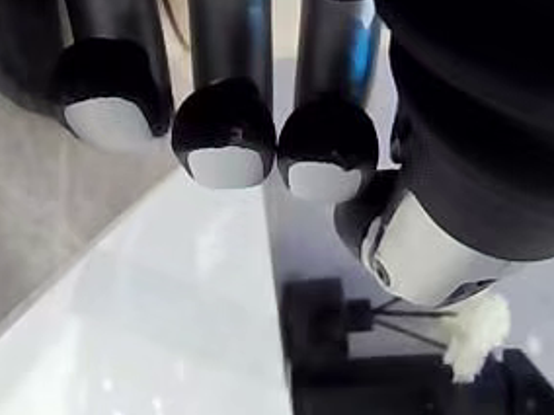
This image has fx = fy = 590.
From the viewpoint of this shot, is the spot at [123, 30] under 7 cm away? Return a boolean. false
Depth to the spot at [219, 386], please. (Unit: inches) 13 in
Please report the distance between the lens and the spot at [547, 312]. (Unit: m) 0.46 m
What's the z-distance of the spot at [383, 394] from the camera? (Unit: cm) 39 cm
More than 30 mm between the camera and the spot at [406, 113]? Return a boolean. true
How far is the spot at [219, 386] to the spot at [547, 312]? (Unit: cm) 28 cm
